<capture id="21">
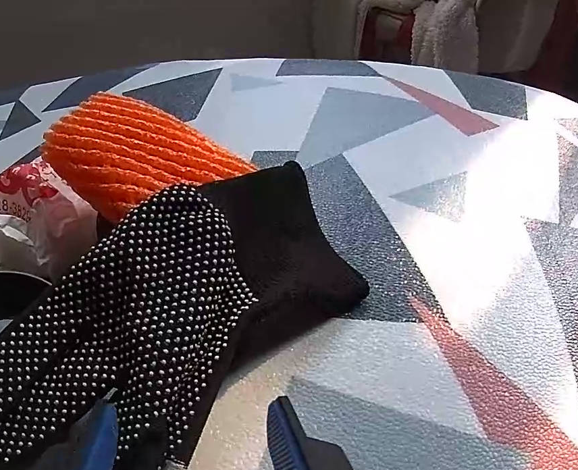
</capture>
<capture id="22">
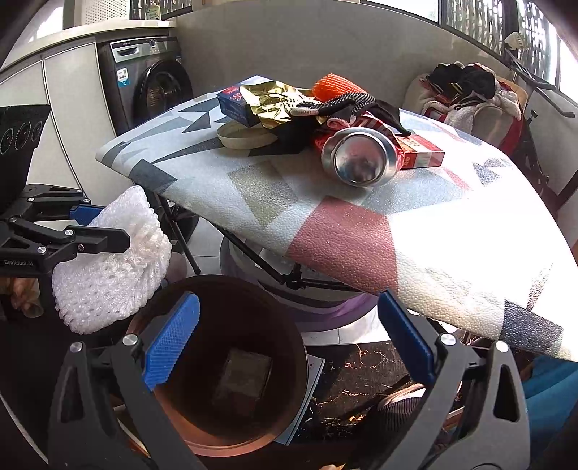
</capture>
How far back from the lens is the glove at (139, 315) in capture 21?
Roughly 13 cm
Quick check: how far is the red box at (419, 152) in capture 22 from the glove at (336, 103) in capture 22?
Roughly 11 cm
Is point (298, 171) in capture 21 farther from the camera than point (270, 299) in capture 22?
Nope
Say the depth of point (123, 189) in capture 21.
Roughly 17 cm
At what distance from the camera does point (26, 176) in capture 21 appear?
Roughly 20 cm
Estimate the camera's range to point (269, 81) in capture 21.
Roughly 39 cm
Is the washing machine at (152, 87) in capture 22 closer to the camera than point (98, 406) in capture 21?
Nope
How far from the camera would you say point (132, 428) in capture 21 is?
Roughly 12 cm
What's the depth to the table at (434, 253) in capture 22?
Roughly 14 cm
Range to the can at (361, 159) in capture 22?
Roughly 17 cm
